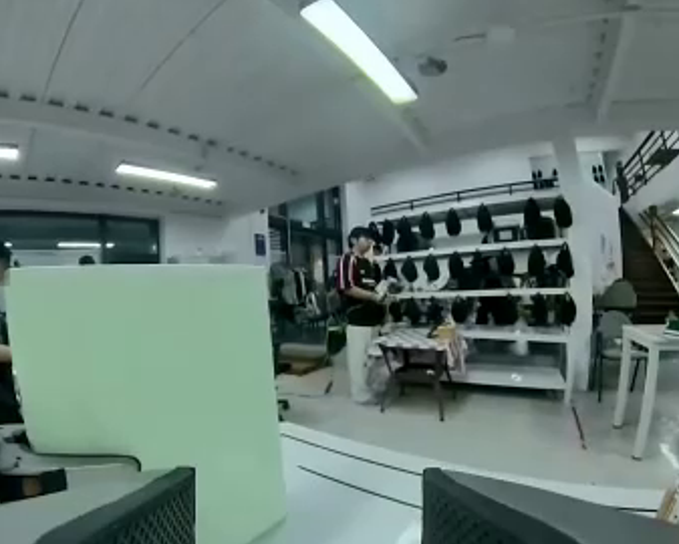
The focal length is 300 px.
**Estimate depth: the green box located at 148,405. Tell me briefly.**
It's 21 cm away.

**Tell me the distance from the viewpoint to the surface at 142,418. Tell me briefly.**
I'd say 21 cm.

